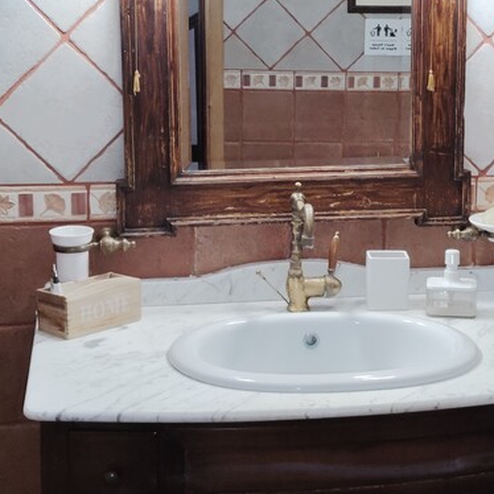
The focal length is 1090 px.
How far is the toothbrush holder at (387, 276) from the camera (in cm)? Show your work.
Opposite edges: (387, 249), (387, 310)
Real span ≈ 12.3 cm
Apparent span = 310 - 249 = 61 px
Depth = focal length * real span / apparent span = 1090 * 12.3 / 61 = 219.8 cm
